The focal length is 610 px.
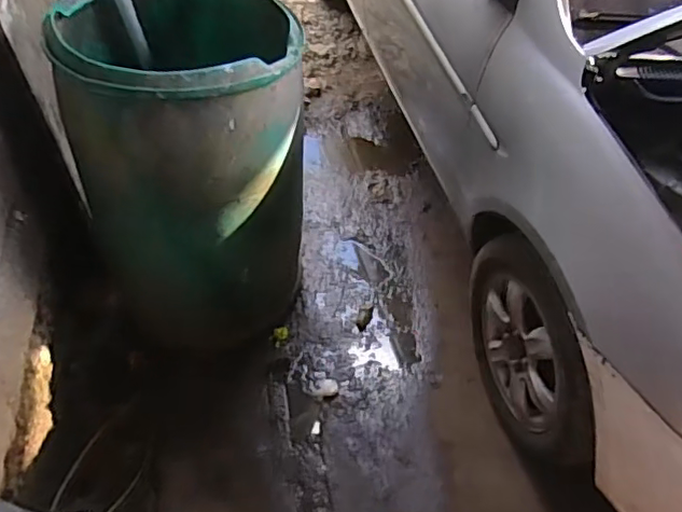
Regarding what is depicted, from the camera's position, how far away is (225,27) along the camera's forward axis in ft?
5.55

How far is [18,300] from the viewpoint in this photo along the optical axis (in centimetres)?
145.1

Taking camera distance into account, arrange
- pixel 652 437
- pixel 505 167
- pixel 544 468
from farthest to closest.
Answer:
pixel 544 468, pixel 505 167, pixel 652 437

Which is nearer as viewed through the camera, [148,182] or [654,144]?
[654,144]

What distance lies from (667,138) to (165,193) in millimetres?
1101

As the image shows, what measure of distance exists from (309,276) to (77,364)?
728 mm

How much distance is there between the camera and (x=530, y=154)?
1314 millimetres

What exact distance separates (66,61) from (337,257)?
1.09 meters

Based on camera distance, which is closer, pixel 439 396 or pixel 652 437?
pixel 652 437

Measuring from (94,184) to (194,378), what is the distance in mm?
604

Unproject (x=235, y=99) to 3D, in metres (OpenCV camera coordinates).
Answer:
(-0.219, -0.329, 1.275)

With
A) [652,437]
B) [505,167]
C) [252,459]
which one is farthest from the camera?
[252,459]

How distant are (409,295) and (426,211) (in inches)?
15.46

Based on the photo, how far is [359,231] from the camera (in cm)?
218.5

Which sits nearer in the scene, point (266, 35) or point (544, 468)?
point (544, 468)

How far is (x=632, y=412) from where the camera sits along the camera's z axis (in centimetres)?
109.9

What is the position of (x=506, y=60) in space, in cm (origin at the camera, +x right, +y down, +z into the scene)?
(38.5, -45.3, 135.8)

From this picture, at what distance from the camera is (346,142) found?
2.59 meters

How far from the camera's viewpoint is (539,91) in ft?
4.21

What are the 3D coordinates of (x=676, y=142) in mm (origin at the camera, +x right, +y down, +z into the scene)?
(680, -230, 1167)

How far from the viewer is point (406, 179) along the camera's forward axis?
7.668 ft

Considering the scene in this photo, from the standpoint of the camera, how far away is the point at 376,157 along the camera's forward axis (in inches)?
101.11

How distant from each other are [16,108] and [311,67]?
1.58 m
